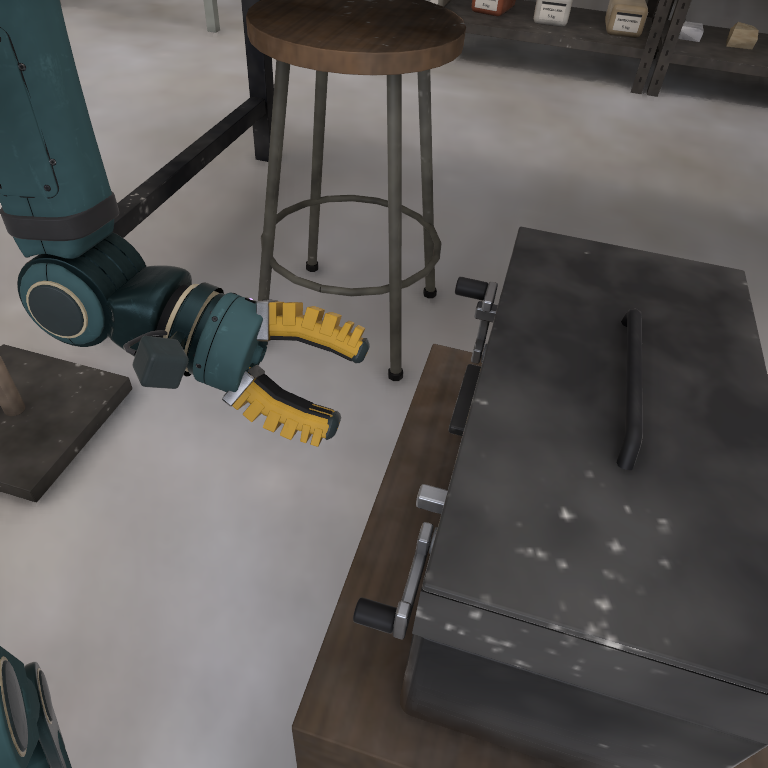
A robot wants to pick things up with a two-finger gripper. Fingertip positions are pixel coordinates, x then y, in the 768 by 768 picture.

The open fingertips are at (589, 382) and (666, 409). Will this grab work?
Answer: Yes

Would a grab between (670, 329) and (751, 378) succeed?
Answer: No

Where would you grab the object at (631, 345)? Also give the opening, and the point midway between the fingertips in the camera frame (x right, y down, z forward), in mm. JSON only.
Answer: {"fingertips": [[603, 380], [652, 391]], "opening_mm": 31, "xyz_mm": [158, 1, 406]}

